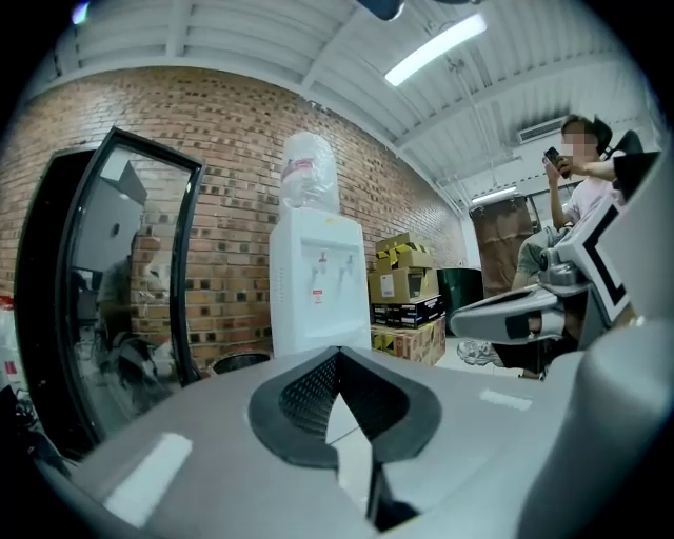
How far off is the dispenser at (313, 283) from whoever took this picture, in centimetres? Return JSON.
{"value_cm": 48.9}
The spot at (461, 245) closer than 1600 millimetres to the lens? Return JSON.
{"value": false}
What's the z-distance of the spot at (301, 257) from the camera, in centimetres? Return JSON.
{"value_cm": 47.6}
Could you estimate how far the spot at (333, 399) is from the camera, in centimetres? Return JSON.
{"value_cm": 9.4}
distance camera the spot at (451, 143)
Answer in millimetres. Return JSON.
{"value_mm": 2206}
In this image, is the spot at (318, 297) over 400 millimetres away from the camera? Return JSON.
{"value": true}
